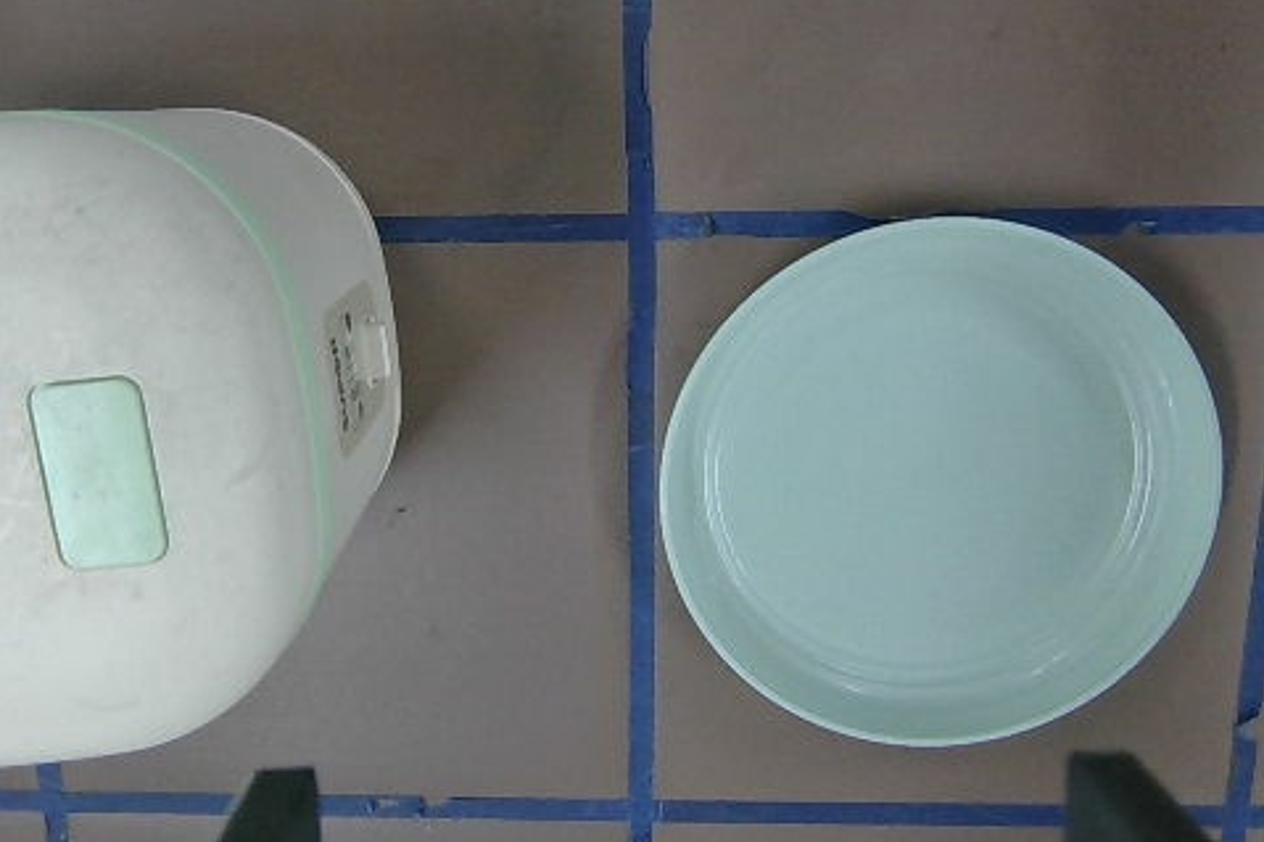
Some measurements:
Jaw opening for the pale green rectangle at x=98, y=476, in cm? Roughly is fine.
About 3 cm.

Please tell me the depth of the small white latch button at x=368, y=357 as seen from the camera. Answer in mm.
About 378 mm.

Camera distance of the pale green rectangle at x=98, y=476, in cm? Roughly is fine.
Its depth is about 28 cm.

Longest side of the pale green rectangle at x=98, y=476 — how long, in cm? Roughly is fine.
4 cm, roughly.

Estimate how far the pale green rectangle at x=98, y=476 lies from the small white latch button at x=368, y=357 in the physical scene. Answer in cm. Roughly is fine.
My estimate is 11 cm.

